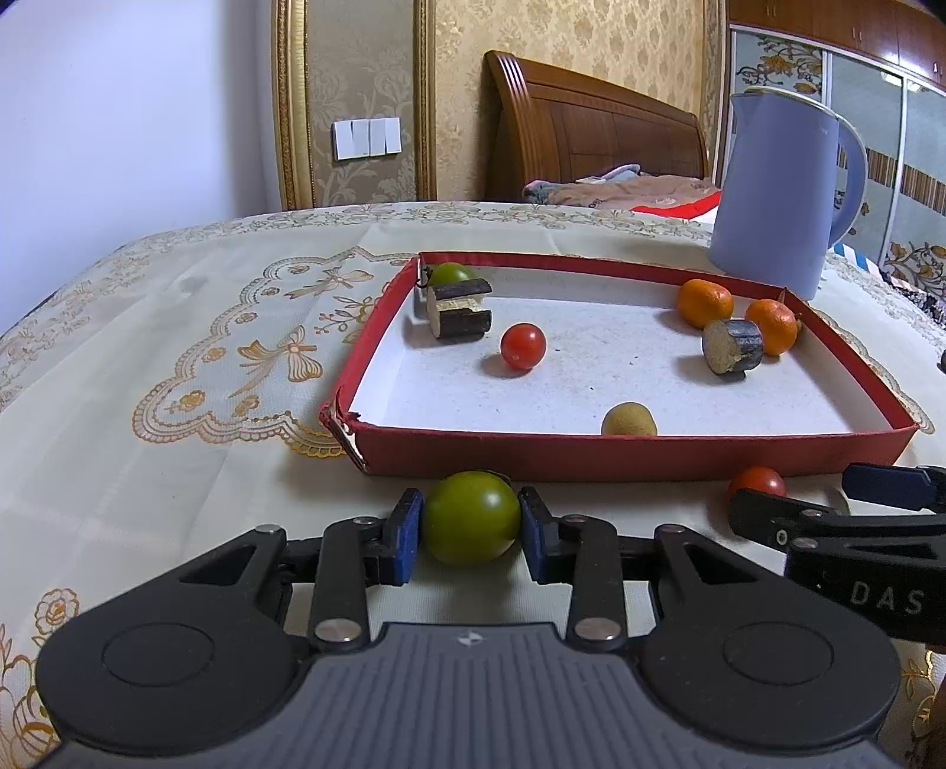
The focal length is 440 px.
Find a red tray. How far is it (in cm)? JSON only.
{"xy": [415, 407], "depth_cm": 22.4}
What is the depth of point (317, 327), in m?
0.29
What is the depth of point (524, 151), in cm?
110.2
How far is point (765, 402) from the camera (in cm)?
23.0
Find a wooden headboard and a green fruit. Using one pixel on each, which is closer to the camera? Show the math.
Wooden headboard: at (566, 126), depth ≈ 122.6 cm
Green fruit: at (471, 511), depth ≈ 13.2 cm
Depths: 13.2 < 122.6
Closer: green fruit
